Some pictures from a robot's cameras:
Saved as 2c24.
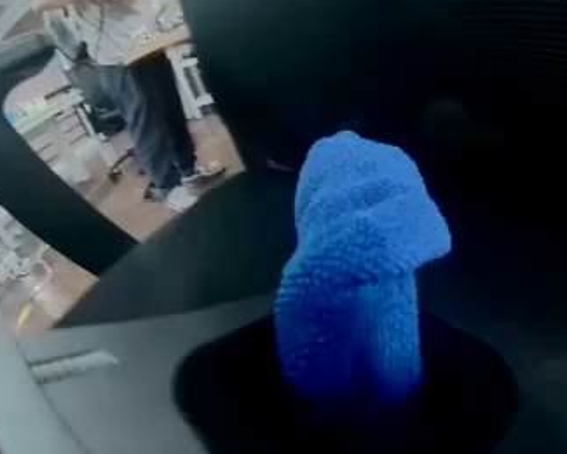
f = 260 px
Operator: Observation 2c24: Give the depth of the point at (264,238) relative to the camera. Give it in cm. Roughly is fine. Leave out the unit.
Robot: 22
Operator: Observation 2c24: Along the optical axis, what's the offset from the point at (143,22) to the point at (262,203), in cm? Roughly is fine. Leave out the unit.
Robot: -52
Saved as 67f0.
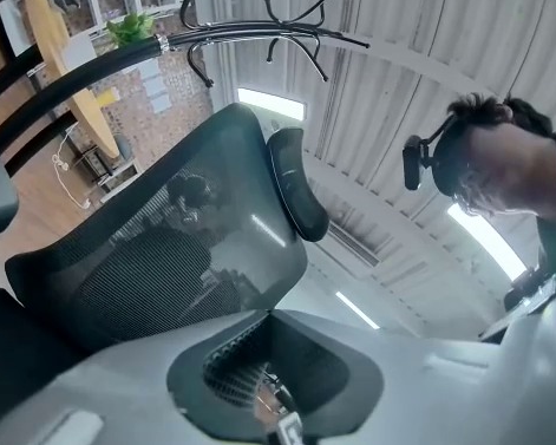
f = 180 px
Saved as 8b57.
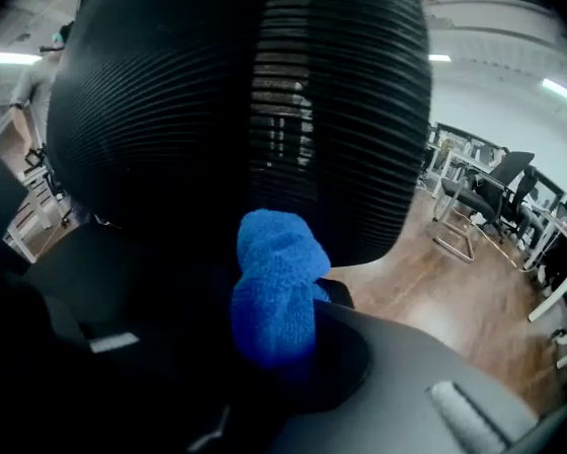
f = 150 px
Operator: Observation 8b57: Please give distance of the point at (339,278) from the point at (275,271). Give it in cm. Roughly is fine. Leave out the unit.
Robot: 81
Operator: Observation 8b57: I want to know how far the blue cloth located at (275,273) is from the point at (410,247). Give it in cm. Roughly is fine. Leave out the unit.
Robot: 131
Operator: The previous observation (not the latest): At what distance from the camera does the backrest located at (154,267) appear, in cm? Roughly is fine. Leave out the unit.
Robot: 23
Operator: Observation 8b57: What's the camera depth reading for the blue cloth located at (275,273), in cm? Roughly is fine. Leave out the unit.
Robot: 8
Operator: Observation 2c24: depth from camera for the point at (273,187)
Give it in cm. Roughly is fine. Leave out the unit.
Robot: 27
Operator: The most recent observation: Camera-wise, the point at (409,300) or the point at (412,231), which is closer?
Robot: point at (409,300)
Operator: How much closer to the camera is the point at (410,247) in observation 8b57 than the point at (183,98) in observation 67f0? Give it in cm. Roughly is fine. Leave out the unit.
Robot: 123
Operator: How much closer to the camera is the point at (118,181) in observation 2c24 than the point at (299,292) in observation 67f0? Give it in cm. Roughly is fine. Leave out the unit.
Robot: 192
